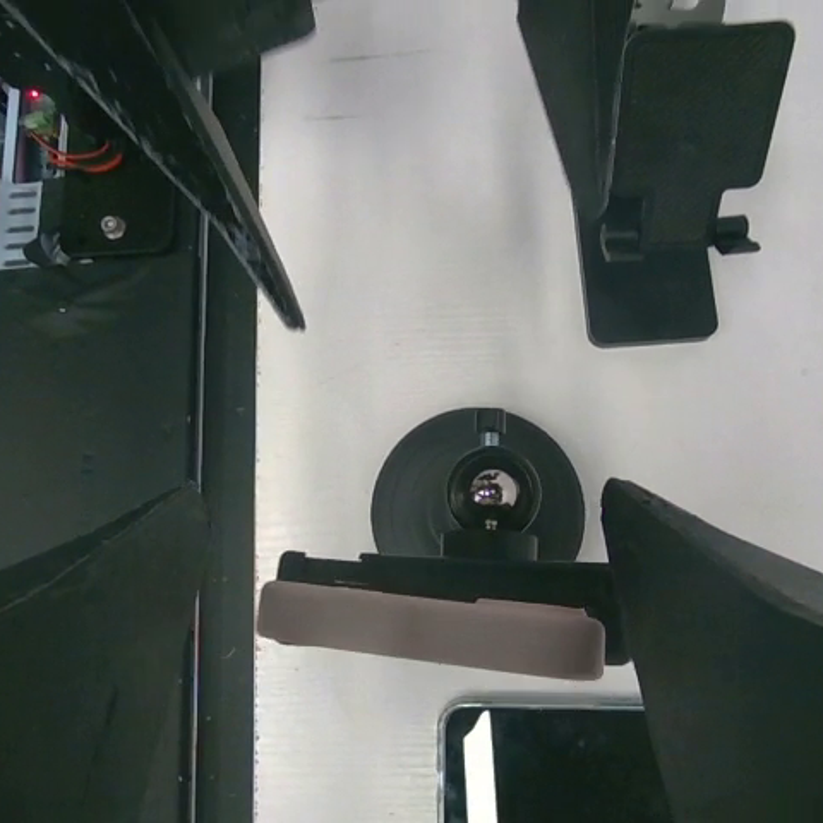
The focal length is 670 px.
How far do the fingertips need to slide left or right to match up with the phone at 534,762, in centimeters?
That's 6.2 cm right.
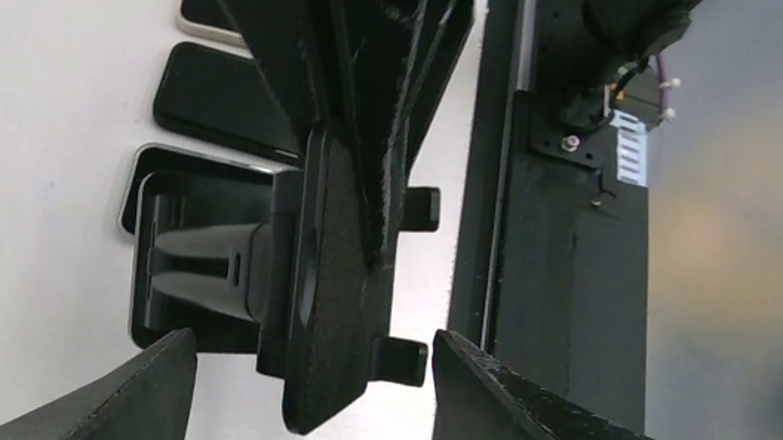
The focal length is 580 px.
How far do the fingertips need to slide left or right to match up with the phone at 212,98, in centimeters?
That's 7.9 cm left.
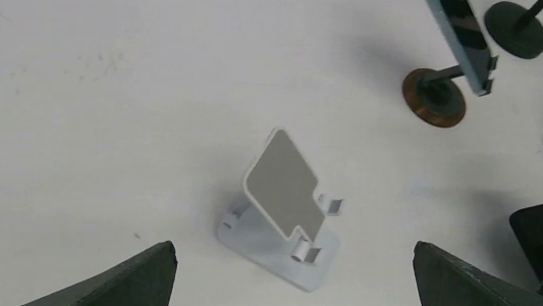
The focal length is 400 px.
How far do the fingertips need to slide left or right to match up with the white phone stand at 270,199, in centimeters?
That's 1.9 cm left.
